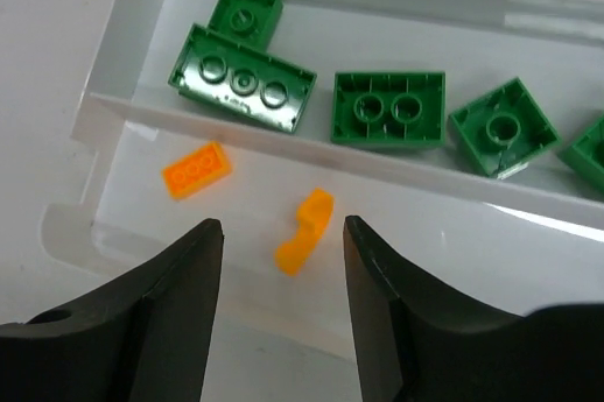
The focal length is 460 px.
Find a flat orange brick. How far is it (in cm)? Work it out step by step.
Location: (197, 170)
Opposite edges: (165, 188), (226, 154)
Size in the image = √((226 - 165)² + (188 - 154)²) = 70 px
True size ≈ 3.5 cm
Distance from the camera = focal length × true size / size in the image = 460 × 3.5 / 70 = 23.0 cm
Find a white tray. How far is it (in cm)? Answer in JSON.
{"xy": [116, 25], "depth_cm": 22.8}
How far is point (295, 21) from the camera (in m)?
0.238
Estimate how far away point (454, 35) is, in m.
0.218
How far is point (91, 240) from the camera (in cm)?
24.3
